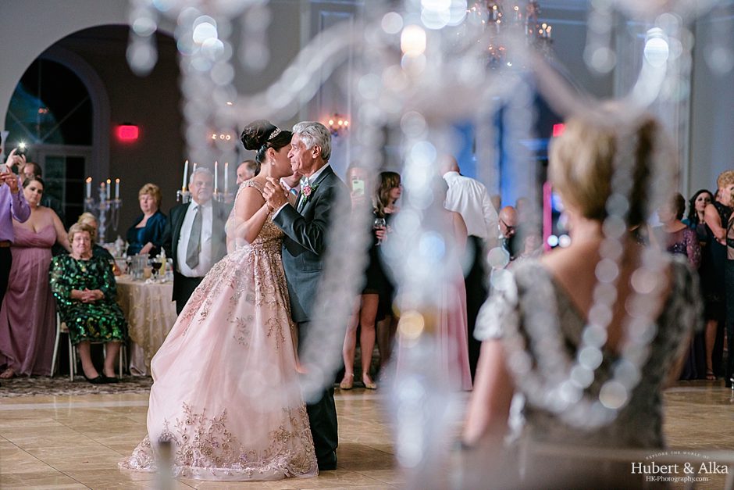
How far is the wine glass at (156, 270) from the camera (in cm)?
1390.0
